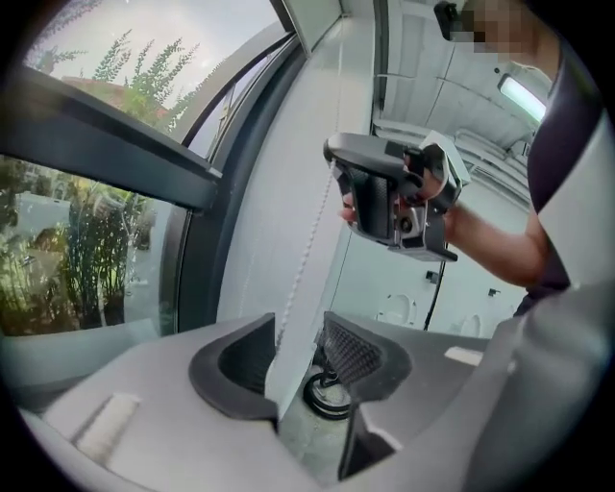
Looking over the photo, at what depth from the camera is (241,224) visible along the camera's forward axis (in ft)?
1.01

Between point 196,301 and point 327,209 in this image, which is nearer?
point 327,209

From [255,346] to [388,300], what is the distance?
5.333 ft

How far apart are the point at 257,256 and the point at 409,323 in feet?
5.50

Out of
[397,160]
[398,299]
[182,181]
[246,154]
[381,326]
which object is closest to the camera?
[381,326]

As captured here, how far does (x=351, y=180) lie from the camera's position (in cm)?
15.8

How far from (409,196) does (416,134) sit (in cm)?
195.8

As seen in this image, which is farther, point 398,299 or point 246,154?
point 398,299

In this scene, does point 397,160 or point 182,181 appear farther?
point 182,181

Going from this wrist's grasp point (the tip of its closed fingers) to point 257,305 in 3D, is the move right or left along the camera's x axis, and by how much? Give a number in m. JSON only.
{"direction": "left", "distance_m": 0.106}

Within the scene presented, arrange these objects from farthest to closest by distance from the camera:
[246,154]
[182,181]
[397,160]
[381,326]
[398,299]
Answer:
[398,299] → [246,154] → [182,181] → [397,160] → [381,326]

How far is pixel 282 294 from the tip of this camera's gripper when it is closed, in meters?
0.18

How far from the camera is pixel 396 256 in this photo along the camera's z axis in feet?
4.89

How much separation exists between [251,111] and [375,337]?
46.6cm

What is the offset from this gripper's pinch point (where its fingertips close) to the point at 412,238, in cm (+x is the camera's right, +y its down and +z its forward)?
(10.9, -5.9, 2.4)

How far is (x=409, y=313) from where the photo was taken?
1212 mm

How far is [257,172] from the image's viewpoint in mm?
308

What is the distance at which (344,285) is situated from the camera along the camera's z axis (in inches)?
57.04

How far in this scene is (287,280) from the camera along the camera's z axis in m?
0.27

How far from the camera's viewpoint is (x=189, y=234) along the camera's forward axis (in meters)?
0.31

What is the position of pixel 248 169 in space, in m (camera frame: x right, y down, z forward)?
(-0.124, -0.169, 0.299)

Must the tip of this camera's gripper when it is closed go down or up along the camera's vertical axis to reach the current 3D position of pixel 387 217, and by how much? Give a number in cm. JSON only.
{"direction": "up", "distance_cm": 8.5}

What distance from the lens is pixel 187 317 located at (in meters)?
0.32

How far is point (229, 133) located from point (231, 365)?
0.38 meters

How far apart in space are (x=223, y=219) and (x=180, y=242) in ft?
0.57

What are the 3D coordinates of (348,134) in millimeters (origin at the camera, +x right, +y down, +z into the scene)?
(43, -104, 115)

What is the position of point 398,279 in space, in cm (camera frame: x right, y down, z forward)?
(105.3, 39.5, 141.6)
